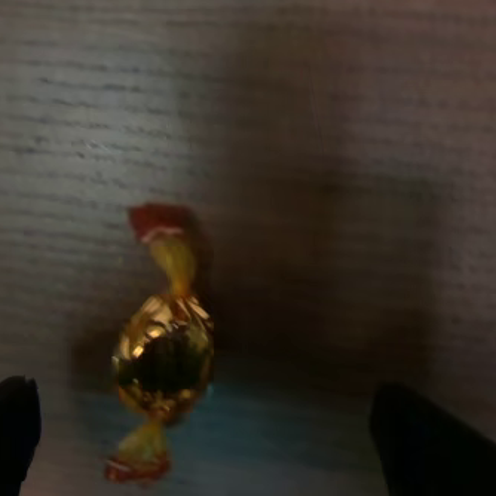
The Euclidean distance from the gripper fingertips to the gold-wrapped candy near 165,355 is 1.3 cm.
